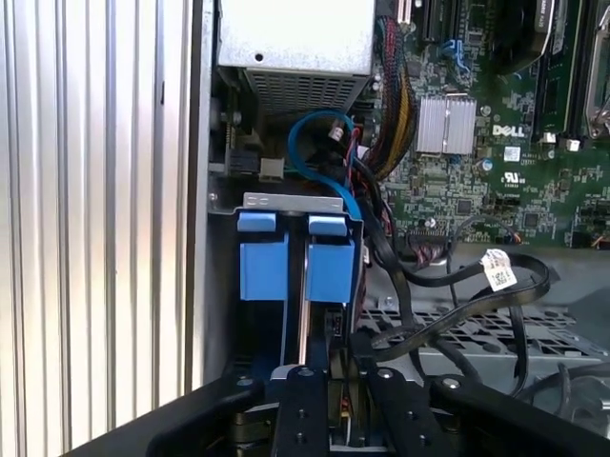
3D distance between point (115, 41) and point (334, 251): 276 millimetres
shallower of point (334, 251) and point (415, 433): point (415, 433)
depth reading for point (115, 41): 309 millimetres
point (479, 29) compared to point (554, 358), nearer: point (554, 358)
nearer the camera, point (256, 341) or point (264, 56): point (264, 56)
